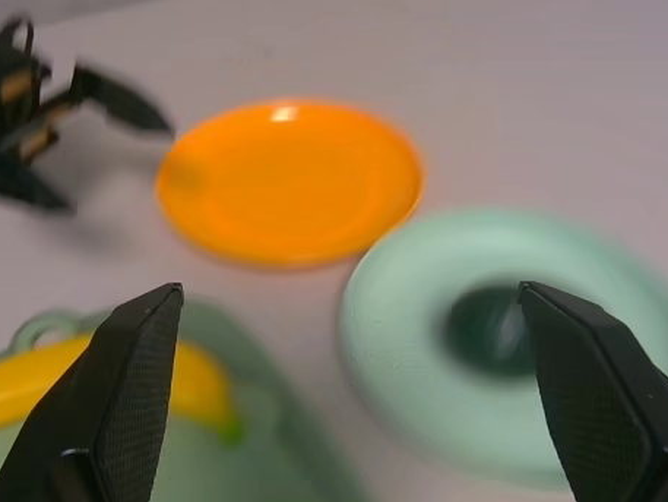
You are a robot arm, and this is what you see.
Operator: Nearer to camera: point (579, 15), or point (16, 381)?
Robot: Point (16, 381).
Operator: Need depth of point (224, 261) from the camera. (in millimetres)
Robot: 376 millimetres.
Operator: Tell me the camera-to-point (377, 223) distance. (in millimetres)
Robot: 393 millimetres.
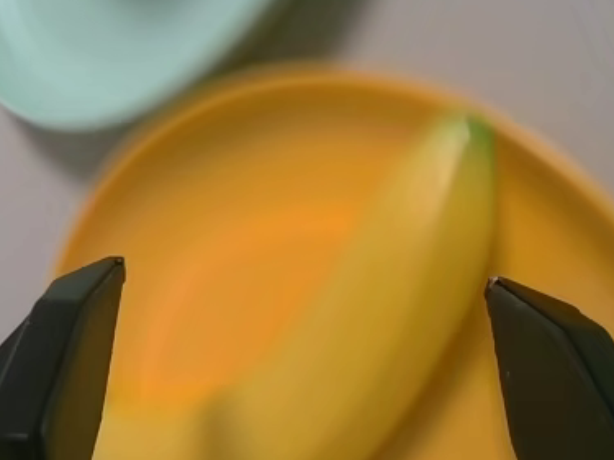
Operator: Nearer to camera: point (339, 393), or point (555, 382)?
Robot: Point (555, 382).
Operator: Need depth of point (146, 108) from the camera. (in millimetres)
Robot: 176 millimetres.
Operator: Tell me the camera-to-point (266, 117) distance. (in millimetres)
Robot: 157 millimetres.
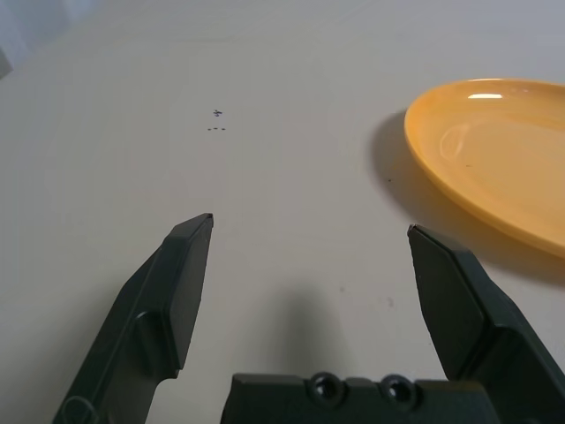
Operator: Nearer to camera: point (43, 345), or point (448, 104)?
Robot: Point (43, 345).
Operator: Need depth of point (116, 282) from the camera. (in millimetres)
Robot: 163 millimetres.
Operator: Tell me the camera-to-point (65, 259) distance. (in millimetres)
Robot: 171 millimetres.
